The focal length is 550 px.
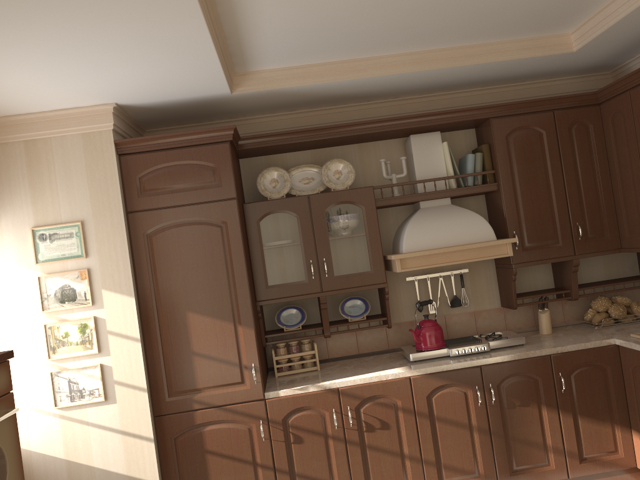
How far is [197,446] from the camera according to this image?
3008 mm

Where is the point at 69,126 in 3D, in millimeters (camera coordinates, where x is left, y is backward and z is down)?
(1341, -2962, -606)

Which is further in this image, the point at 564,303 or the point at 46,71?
the point at 564,303

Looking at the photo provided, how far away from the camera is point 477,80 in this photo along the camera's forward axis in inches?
139

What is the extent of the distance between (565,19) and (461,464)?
2480 mm

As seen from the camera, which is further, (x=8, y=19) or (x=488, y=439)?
(x=488, y=439)

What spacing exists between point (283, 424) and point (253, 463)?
27 cm

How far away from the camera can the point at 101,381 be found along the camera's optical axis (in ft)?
9.65

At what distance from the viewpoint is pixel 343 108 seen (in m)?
3.68

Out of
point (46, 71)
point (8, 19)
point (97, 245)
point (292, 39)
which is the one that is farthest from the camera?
point (97, 245)

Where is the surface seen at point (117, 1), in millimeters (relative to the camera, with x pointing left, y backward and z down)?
(687, -1883, -810)

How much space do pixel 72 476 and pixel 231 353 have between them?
104cm

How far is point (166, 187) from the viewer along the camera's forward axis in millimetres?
3038

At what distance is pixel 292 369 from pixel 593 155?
232cm

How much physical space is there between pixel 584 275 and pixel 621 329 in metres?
0.49

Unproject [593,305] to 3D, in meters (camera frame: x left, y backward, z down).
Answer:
(-1.76, -3.56, 0.42)

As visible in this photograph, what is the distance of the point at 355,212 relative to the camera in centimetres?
340

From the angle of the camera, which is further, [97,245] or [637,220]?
[637,220]

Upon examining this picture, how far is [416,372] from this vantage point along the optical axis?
310 centimetres

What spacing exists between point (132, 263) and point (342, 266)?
122 cm

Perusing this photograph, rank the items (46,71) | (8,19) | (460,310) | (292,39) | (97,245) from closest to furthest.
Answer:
(8,19), (46,71), (292,39), (97,245), (460,310)

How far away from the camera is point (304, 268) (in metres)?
3.36

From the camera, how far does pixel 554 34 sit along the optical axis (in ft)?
10.4
